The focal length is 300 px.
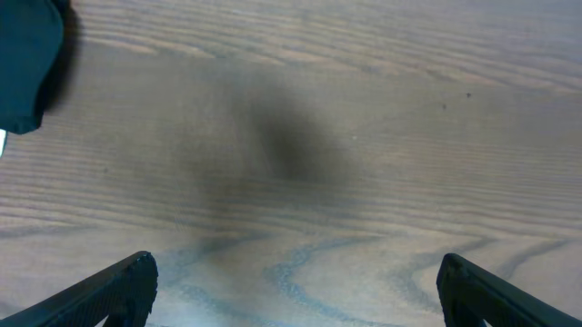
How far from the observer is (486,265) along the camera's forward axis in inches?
10.81

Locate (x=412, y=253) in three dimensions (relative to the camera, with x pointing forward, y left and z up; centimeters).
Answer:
(27.0, -10.9, -8.3)

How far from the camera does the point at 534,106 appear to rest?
346 millimetres

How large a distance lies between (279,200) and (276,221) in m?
0.02

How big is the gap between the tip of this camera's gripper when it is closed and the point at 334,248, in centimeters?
17.7

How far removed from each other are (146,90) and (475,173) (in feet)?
1.13

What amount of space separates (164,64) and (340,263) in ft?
0.86

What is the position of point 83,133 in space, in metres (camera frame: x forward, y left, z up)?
(0.269, 0.194, 0.027)

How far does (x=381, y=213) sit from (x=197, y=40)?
0.862 ft

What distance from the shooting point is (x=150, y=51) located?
30.7 centimetres

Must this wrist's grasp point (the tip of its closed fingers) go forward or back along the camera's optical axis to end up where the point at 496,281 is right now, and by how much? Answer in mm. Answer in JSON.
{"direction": "back", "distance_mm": 22}

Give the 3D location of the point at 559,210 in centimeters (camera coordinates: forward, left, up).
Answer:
(30.4, -27.6, -4.9)

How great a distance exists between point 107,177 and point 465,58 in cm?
41.1

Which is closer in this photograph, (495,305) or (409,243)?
(495,305)

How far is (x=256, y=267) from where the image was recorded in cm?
25.0

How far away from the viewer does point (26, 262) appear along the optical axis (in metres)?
0.23

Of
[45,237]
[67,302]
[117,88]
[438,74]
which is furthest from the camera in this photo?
[438,74]

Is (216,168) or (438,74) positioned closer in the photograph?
(216,168)

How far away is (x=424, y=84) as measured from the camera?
1.105 feet

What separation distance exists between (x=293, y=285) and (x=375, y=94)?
0.21 m

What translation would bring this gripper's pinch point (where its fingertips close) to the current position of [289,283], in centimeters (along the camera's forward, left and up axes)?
(15.3, 0.3, -6.8)

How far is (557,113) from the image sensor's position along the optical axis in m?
0.35

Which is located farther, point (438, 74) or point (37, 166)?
point (438, 74)

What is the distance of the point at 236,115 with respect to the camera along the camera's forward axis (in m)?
0.29

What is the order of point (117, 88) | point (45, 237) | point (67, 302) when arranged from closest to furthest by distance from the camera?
point (67, 302) < point (45, 237) < point (117, 88)

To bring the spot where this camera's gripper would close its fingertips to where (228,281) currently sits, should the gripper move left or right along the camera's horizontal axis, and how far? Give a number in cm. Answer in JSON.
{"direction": "left", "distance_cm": 5.3}

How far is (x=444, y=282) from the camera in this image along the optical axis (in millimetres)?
92
